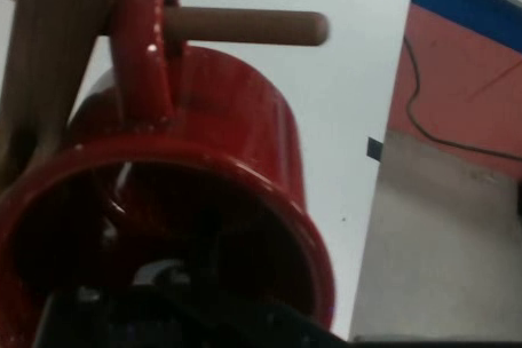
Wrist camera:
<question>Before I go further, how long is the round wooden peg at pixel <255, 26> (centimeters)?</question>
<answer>Roughly 4.6 centimeters.</answer>
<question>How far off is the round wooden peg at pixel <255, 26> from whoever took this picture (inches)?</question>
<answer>Roughly 7.5 inches.</answer>
